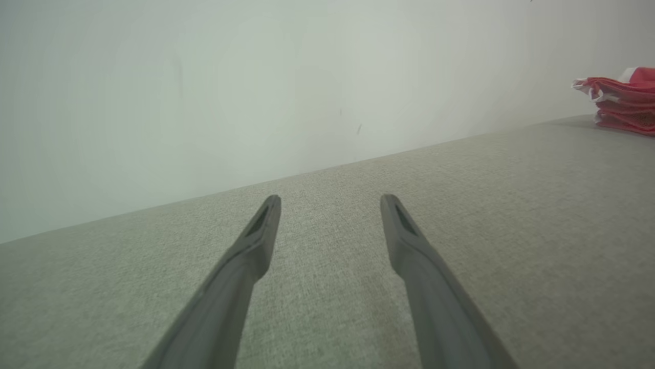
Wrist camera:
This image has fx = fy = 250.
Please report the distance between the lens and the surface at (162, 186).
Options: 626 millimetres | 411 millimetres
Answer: 411 millimetres
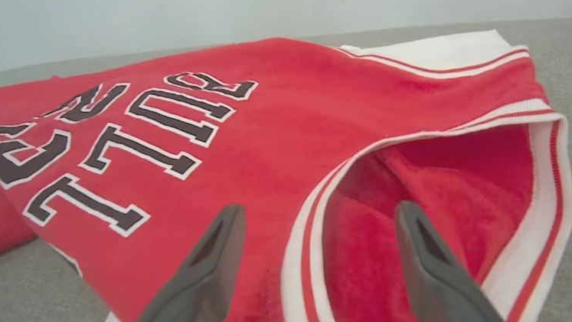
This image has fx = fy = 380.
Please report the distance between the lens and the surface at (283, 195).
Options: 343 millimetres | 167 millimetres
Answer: 167 millimetres
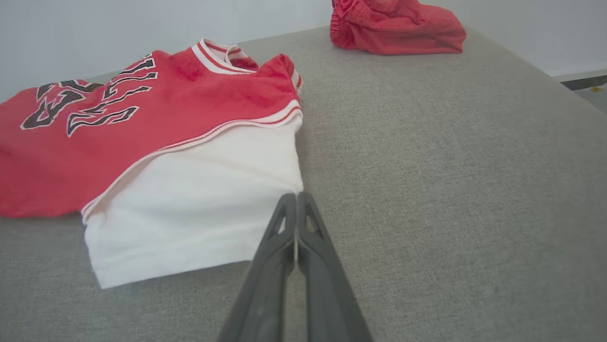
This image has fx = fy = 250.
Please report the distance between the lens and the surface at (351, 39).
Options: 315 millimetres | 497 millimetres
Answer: 315 millimetres
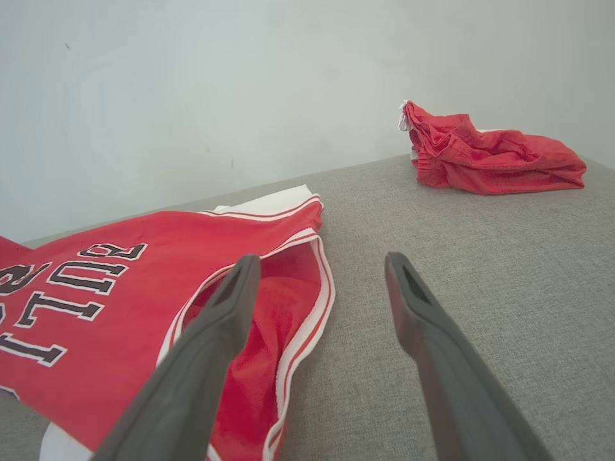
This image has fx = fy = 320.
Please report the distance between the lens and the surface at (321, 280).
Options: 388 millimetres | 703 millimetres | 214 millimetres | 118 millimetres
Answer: 214 millimetres
